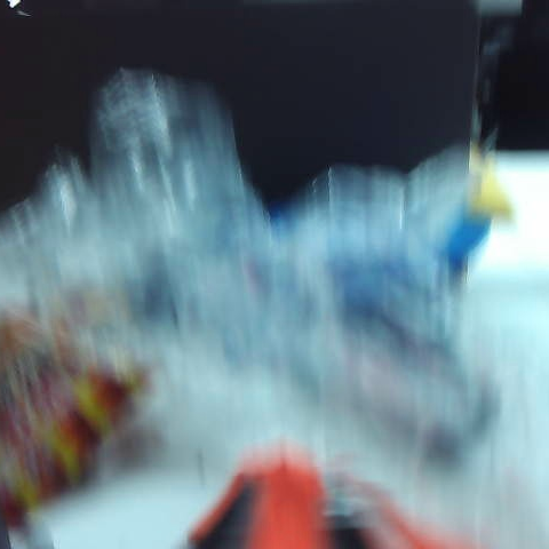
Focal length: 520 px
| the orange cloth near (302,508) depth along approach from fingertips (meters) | 0.158 |
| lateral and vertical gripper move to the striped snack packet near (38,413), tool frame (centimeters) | left 22.9 and down 22.1 |
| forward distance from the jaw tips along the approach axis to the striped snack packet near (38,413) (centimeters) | 22.0 |
